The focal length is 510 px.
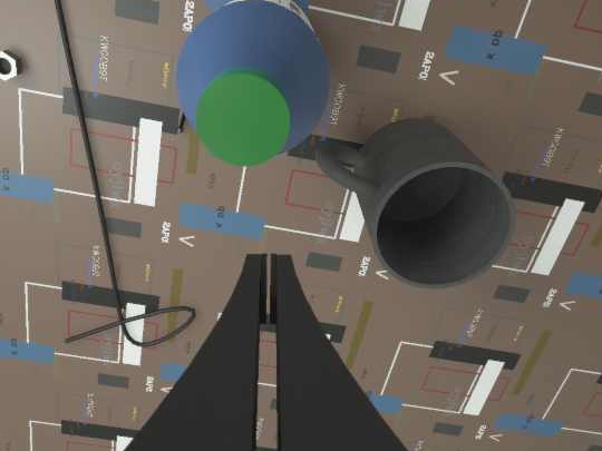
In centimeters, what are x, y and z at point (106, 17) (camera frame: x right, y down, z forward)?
(-12.3, -13.2, 31.8)

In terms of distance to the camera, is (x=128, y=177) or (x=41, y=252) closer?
(x=128, y=177)

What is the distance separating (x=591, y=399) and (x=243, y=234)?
35.6 centimetres

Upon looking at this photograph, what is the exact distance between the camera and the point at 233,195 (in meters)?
0.38

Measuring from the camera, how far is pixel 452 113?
0.35m

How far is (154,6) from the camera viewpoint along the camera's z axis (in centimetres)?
31.7

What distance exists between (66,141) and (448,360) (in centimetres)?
35.7

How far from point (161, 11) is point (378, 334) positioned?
0.30m

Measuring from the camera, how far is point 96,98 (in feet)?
1.12

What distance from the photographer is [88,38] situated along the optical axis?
12.74 inches

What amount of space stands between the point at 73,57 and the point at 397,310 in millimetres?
307

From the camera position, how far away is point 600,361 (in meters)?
0.46

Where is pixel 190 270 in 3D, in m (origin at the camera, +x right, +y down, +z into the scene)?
(-0.088, 0.036, 0.403)

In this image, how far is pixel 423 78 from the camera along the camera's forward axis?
342 millimetres

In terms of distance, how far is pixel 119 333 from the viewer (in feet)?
1.41
